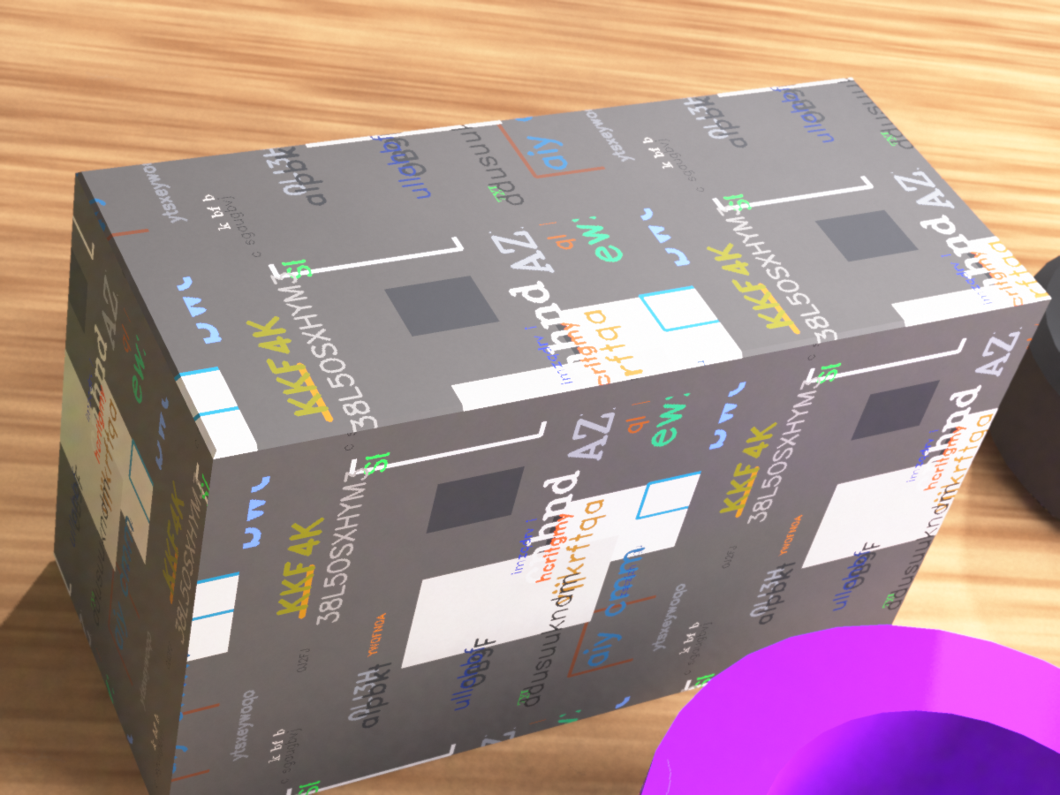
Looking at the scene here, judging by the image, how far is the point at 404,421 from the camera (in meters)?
0.314

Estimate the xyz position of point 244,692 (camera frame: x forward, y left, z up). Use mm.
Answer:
(345, 49, -50)

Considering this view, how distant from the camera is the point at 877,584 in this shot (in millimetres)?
418

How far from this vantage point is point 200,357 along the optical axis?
314 millimetres

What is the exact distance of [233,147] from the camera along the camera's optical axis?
0.517 m

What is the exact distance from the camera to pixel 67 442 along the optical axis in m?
0.380

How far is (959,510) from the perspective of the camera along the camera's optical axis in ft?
1.545

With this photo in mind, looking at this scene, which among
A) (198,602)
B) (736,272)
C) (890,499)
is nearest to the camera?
(198,602)

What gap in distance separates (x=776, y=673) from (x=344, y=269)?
0.105 meters

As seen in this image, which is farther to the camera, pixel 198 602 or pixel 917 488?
pixel 917 488

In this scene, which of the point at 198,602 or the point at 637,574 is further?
the point at 637,574

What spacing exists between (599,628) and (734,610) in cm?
3.3

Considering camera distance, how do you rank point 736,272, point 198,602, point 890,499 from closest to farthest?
point 198,602 → point 736,272 → point 890,499

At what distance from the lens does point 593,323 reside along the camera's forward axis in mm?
339

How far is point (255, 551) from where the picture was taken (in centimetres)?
32.0

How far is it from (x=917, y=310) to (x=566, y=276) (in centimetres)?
6.4

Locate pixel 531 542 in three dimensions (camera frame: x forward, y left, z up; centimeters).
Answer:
(35.2, 0.0, -2.5)

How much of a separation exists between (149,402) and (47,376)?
12.7 cm

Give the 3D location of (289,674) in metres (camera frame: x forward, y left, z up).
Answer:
(0.347, 0.041, -0.048)

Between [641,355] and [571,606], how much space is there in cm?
5.9

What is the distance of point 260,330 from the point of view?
0.321m

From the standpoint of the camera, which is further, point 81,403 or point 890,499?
point 890,499

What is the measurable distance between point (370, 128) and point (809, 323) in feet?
0.699
